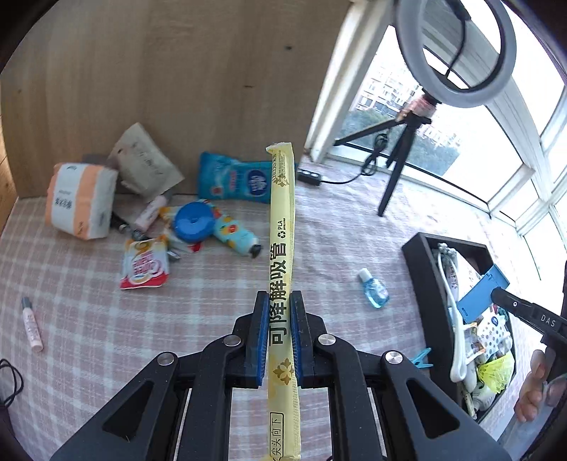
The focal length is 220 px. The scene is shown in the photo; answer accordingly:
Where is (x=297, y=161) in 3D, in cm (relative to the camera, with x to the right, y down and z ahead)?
(2.3, -10.2, 26.8)

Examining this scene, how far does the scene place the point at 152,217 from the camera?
231 mm

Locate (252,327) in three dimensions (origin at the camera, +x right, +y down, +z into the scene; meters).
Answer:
(-0.011, 0.036, 0.084)

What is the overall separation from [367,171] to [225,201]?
0.237 m

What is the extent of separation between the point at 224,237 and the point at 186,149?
0.118 m

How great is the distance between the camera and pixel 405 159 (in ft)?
0.964

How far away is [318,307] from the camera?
0.239 metres

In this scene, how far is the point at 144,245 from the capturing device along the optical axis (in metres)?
0.206

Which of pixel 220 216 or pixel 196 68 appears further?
pixel 220 216

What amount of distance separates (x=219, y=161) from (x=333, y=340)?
9.29 inches

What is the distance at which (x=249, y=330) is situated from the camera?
0.083m

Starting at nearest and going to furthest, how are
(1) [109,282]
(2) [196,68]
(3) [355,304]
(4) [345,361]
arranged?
1. (4) [345,361]
2. (2) [196,68]
3. (1) [109,282]
4. (3) [355,304]

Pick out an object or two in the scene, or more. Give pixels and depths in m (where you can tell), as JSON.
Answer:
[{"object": "long yellow straw packet", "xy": [282, 227], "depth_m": 0.130}, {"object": "red sachet", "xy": [145, 264], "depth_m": 0.205}, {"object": "pink tube", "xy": [32, 325]}, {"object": "blue peg", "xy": [420, 358], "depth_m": 0.215}, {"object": "tissue pack", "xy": [80, 200]}, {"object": "blue pouch", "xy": [234, 181], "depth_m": 0.266}]

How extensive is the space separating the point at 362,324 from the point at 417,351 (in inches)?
4.21

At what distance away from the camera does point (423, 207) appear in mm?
427

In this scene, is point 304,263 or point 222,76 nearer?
point 222,76

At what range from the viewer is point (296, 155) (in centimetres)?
26.2

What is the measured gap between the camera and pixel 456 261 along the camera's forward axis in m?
0.294
